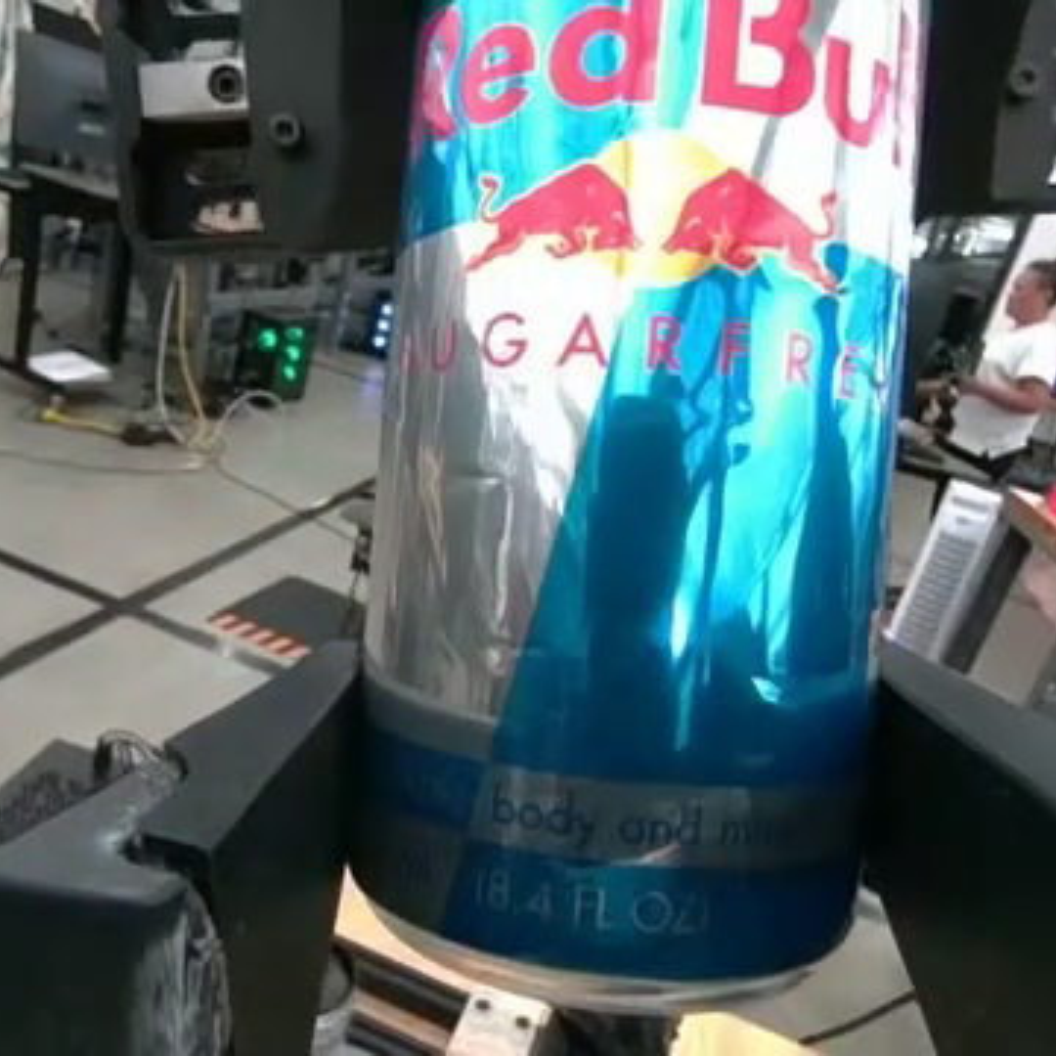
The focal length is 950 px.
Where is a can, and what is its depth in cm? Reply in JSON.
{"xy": [640, 406], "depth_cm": 8.2}
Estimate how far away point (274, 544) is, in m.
3.40
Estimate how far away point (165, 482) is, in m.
3.65
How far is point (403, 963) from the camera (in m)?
0.69
